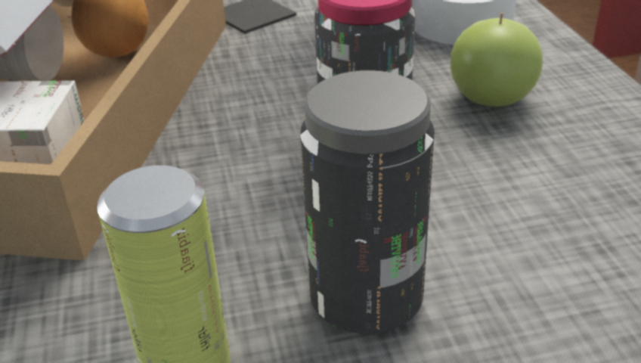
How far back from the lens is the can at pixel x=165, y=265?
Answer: 36.6 centimeters
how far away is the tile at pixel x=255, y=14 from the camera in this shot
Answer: 86.3 centimeters
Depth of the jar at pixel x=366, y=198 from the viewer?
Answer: 39.7 centimeters
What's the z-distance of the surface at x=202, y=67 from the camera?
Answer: 76.9 centimeters
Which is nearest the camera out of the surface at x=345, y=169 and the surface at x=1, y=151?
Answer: The surface at x=345, y=169
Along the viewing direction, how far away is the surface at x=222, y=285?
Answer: 50.6 centimeters
